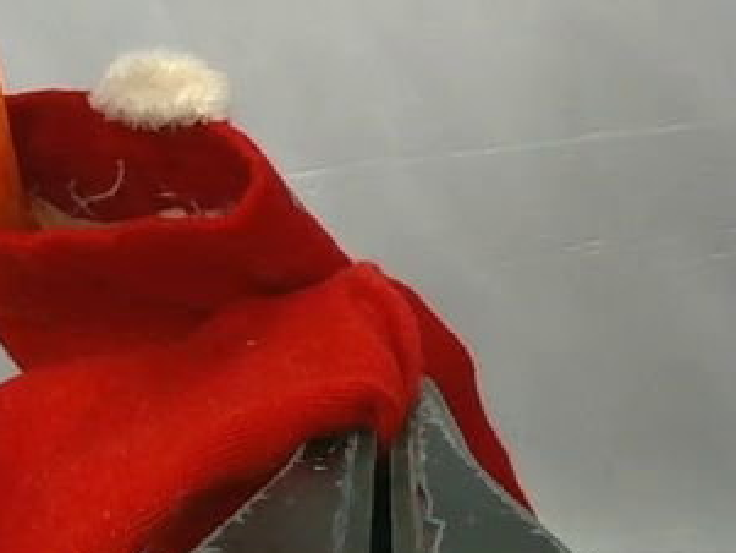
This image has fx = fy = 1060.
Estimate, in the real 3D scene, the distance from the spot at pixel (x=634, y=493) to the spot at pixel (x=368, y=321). 39.2 cm
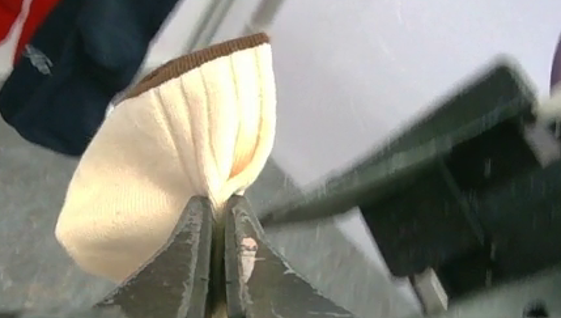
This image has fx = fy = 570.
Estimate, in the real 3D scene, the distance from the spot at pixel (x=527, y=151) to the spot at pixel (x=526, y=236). 3.5 cm
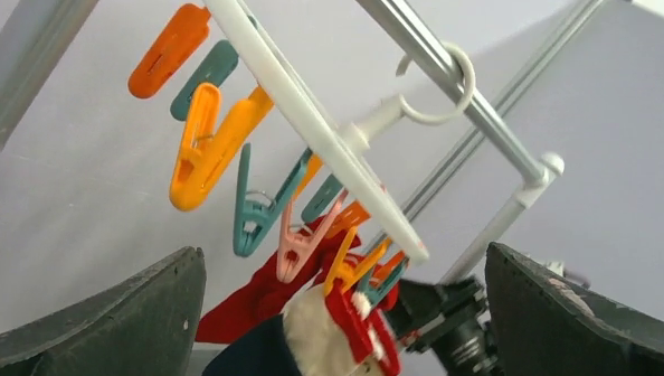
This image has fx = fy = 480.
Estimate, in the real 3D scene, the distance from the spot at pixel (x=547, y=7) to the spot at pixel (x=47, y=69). 83.7 cm
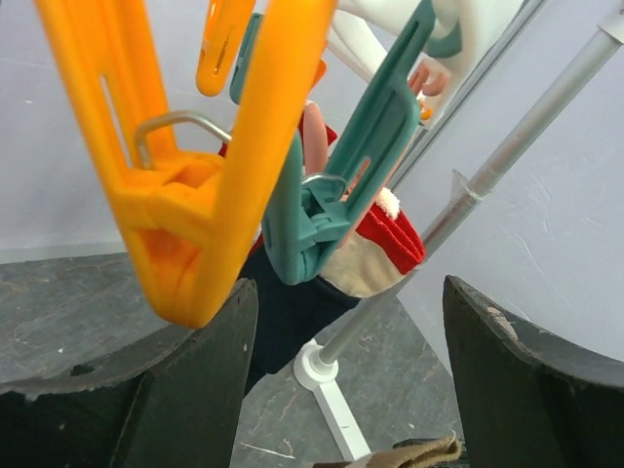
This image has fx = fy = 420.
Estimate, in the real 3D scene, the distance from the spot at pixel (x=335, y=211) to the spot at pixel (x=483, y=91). 69.6 cm
